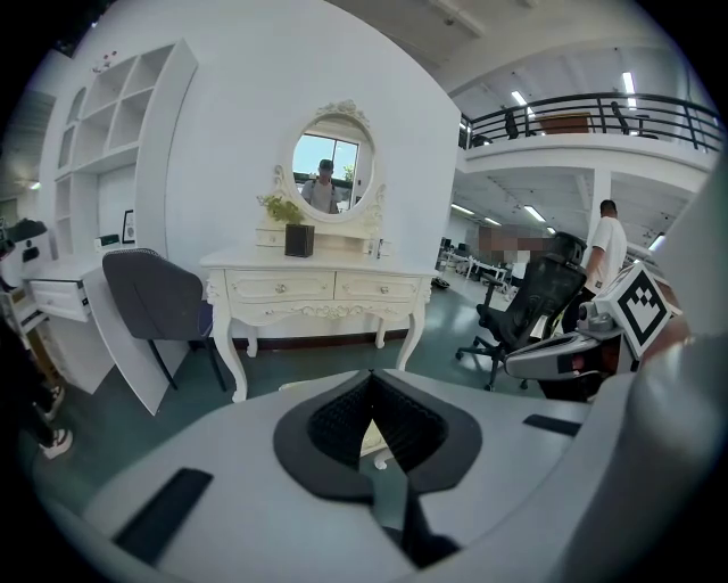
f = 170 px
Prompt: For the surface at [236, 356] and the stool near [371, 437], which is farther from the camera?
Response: surface at [236, 356]

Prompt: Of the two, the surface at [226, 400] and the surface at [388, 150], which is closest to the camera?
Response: surface at [226, 400]

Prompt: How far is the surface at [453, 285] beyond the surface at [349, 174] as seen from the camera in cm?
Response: 287.9

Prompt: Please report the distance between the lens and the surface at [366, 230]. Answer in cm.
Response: 100.3

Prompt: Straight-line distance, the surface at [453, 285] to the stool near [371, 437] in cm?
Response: 397.6

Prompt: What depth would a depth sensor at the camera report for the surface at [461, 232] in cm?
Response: 512.8

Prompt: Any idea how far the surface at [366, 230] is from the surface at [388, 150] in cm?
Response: 51.6

